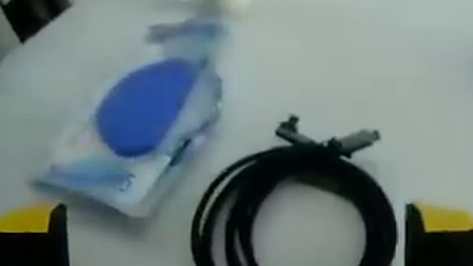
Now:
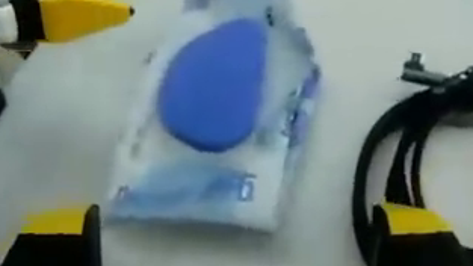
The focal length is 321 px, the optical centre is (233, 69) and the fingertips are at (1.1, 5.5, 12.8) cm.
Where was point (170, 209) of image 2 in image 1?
[75, 185]
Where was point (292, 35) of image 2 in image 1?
[212, 82]
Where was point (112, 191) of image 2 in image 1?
[45, 165]
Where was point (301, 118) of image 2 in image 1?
[189, 146]
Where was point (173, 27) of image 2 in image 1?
[134, 53]
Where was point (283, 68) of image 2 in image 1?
[196, 106]
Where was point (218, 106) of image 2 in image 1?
[139, 123]
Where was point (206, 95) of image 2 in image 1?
[134, 113]
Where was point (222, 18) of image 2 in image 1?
[170, 55]
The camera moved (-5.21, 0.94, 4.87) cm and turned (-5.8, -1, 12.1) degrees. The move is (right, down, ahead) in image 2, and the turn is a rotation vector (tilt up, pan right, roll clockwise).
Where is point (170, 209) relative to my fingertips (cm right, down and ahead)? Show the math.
In image 1: (75, 185)
Lens distortion: too large to triangulate
Depth by eye ≈ 13.9 cm
Right of the camera ≈ -3.0 cm
Down from the camera ≈ 6.6 cm
From the fingertips = (right, down, depth) - fingertips = (-3.0, 6.6, 13.9) - (1.1, 5.5, 12.8) = (-4.1, 1.1, 1.1) cm
Between the fingers? maybe
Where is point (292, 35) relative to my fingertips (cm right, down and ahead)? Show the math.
In image 1: (212, 82)
Lens distortion: small
With the camera's turn undone = (212, 82) rotated by (5.8, 1, -12.1) degrees = (217, 53)
Shift in x = 217 - 292 = -75 px
Pixels from centre = 217 - 233 = -16 px
Depth = (focal length * move right - pixels from centre * move ahead) / shift = (321 * (-5.21) - (-16) * 4.87) / (-75) = (-1672.41 - (-77.92)) / (-75) = -1594.49 / (-75) = 21.3 cm
Right of the camera = (x - centre x) * depth / focal length = (292 - 233) * 21.3 / 321 = 3.9 cm
Down from the camera = (y - centre y) * depth / focal length = (35 - 69) * 21.3 / 321 = -2.3 cm
From the fingertips = (right, down, depth) - fingertips = (3.9, -2.3, 21.3) - (1.1, 5.5, 12.8) = (2.8, -7.8, 8.5) cm
Between the fingers? no
